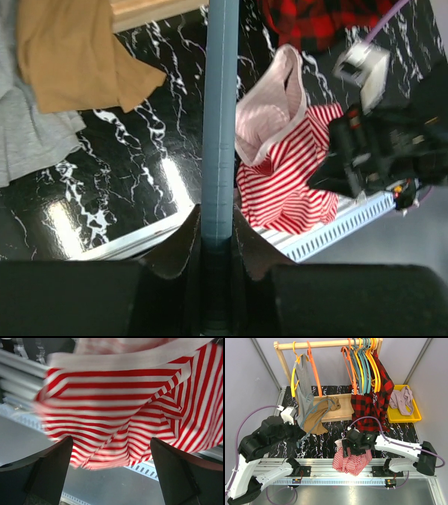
Q1. Please tell me the depth of the point at (106, 100) as seen from the camera.
A1. 40.0 cm

Q2. Which is more close to camera, the point at (256, 79) or the point at (144, 21)?
A2. the point at (144, 21)

Q3. Report the depth value at the point at (55, 180).
A3. 40.3 cm

Q4. Need the farther of the point at (258, 139) and the point at (90, 69) from the camera.
A4. the point at (258, 139)

Q5. What's the distance to the point at (99, 167) from the camera position?
A5. 42.3 cm

Q6. Determine the distance from the point at (55, 180) to the point at (90, 69).
A6. 16.1 cm

Q7. What's the 3D distance the point at (256, 79) to the point at (258, 139)?
A7. 11.9 cm

